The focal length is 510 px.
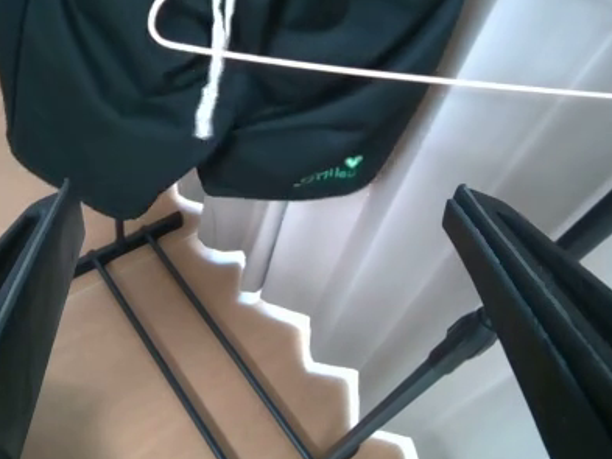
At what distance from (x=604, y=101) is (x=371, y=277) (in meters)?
0.49

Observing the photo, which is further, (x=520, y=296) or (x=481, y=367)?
(x=481, y=367)

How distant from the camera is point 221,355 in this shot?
1138mm

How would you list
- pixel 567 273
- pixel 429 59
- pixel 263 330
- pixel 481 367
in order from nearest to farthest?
pixel 567 273 < pixel 429 59 < pixel 481 367 < pixel 263 330

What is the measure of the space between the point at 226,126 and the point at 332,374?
2.597 ft

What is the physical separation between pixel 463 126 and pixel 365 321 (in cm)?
48.4

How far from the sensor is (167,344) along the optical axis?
111.8 centimetres

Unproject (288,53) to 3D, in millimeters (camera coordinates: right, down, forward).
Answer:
(-18, -180, 516)

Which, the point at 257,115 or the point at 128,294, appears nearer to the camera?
the point at 257,115

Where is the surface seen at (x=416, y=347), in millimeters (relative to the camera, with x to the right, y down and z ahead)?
(198, 215, 951)

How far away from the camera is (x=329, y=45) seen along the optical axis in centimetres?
51.7

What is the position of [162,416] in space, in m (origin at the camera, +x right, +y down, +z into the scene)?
(-0.303, 0.398, 1.033)

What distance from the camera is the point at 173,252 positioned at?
4.159ft

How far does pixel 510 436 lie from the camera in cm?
87.9

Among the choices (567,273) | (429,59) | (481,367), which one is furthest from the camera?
(481,367)

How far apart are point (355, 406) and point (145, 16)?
955 millimetres

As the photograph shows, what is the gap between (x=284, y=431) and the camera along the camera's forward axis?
1.07 meters

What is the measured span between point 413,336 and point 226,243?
552 millimetres

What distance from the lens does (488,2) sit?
574mm

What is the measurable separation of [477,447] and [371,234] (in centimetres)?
44.1

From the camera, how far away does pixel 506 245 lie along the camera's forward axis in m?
0.12

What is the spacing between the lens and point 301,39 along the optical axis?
0.51 metres
